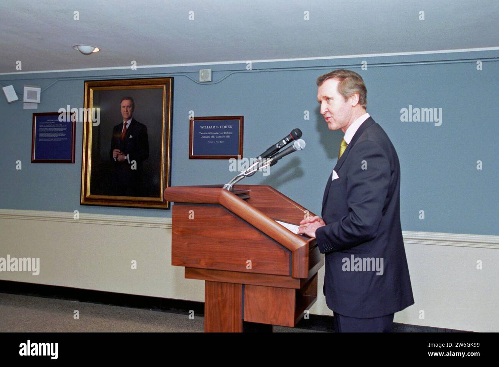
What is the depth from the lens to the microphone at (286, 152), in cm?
196.7
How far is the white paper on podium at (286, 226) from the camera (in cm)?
194.7
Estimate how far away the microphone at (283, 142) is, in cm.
195.3
